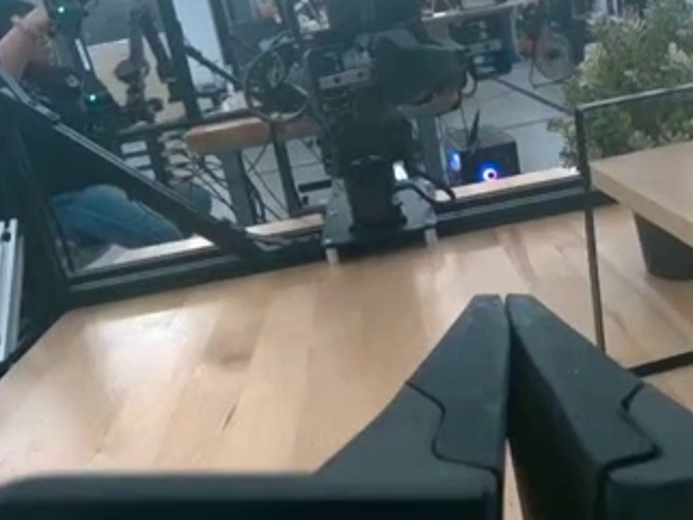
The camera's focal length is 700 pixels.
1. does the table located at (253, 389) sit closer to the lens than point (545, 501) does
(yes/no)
no
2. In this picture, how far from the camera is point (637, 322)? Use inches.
Maybe 19.5 inches.
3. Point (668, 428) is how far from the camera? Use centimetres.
I'd estimate 6.2 centimetres.
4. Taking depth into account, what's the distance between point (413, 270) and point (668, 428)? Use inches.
Around 24.5 inches, point to point.
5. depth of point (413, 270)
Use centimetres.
Roughly 68.3 centimetres.
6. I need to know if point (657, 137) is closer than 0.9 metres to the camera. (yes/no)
yes
